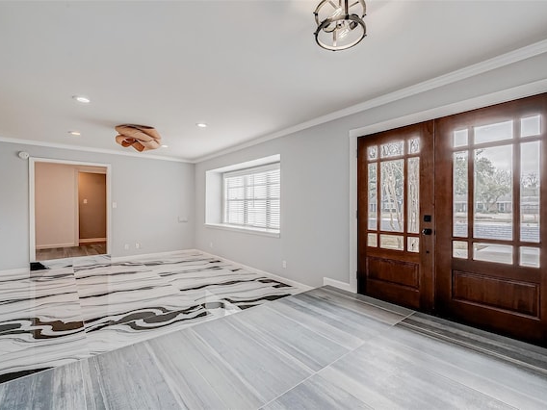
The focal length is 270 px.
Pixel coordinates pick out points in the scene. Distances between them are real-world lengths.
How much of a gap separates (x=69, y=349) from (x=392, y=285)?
3233 mm

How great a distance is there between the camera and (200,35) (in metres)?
2.02

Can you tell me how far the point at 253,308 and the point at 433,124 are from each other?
2.72 meters

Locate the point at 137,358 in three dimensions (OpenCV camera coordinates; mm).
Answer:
(-1043, 1180, 2116)

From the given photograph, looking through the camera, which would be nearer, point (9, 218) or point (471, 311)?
point (471, 311)

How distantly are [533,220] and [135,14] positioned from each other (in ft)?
10.9

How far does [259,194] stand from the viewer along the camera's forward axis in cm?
583

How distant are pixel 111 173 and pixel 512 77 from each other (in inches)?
273

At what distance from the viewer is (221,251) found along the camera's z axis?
6.31 meters

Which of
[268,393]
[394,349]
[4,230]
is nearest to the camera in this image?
[268,393]

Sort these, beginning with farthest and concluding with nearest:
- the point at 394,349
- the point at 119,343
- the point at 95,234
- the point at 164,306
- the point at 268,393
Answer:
the point at 95,234, the point at 164,306, the point at 119,343, the point at 394,349, the point at 268,393

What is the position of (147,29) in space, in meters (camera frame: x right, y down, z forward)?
(-0.89, -1.25, 1.95)

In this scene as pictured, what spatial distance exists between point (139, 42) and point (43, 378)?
250cm

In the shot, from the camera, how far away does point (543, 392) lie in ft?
5.29

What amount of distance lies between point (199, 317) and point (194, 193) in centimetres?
477

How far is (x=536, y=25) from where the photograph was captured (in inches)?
73.6

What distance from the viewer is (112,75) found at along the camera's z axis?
2665 millimetres

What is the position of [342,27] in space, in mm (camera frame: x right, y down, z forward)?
(456, -1171, 1782)

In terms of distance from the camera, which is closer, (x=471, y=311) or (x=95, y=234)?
(x=471, y=311)

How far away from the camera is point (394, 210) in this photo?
3.05 metres

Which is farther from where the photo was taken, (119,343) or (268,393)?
(119,343)

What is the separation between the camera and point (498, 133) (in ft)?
7.66

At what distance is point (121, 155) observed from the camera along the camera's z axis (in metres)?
6.36
